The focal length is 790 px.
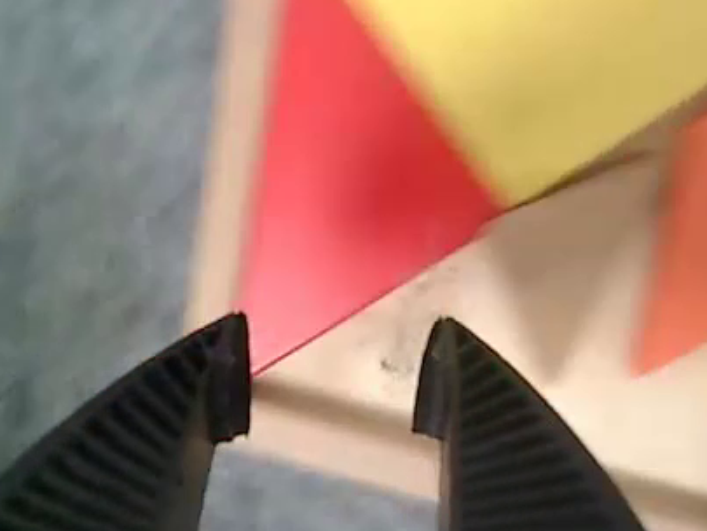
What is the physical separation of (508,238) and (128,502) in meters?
0.094

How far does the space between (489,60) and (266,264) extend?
60mm

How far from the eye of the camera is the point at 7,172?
0.182 m

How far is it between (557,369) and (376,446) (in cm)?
4.1

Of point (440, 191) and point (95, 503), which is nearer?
point (95, 503)

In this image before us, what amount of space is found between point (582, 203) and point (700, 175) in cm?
2.0

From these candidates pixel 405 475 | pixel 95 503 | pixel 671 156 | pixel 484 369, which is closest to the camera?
pixel 95 503

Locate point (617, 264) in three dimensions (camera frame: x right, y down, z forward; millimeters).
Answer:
(49, 0, 155)

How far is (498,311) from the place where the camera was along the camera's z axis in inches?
6.47

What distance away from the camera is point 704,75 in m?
0.142

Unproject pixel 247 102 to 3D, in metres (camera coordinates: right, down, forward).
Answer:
(-0.022, -0.034, 0.160)

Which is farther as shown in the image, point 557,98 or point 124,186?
point 124,186

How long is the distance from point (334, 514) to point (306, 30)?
0.106 metres

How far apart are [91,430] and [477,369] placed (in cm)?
5.3

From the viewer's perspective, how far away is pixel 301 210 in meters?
0.161

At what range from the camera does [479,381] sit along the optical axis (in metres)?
0.112

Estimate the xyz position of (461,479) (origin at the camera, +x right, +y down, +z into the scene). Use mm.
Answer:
(12, 24, 95)

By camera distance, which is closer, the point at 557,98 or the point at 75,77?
the point at 557,98

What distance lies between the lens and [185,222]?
0.176 m

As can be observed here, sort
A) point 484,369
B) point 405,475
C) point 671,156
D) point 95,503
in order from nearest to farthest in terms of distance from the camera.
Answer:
point 95,503 < point 484,369 < point 671,156 < point 405,475

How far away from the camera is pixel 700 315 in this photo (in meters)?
0.150

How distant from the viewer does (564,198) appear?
15.6 cm

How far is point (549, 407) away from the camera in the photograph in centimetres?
10.8
